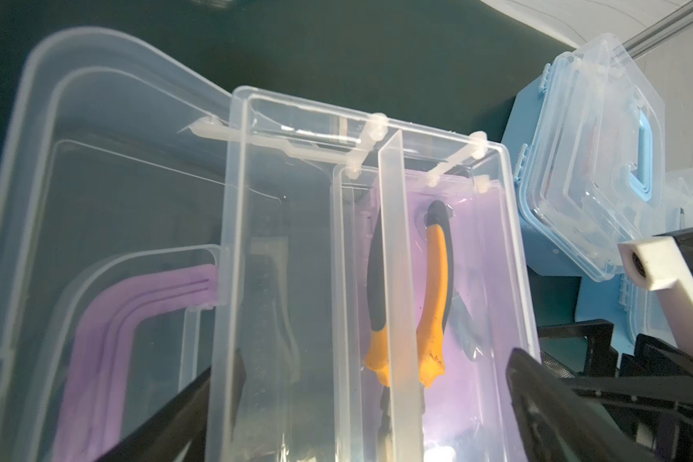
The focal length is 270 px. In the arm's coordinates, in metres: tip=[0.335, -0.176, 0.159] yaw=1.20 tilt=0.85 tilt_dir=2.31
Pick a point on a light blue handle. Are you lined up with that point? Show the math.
Light blue handle: pixel (642, 178)
Where the gripper would land if it went straight down: (298, 327)
Gap right in the image ≈ 0.322 m
Gap up in the image ≈ 0.134 m
Image right, in the arm's axes = (cos(yaw), sin(yaw)) = (cos(1.20), sin(1.20)) = (0.362, 0.932)
Image up, in the arm's axes = (-sin(yaw), cos(yaw)) = (-0.932, 0.362)
Move = gap right × image right + gap up × image up = 0.322 × (0.362, 0.932) + 0.134 × (-0.932, 0.362) = (-0.008, 0.349) m
New position = tip + move = (0.335, -0.176) + (-0.008, 0.349) = (0.327, 0.173) m
Distance to move = √((-0.008)² + 0.349²) = 0.349 m
Lined up (within 0.02 m)? 0.349 ≥ 0.02, so no
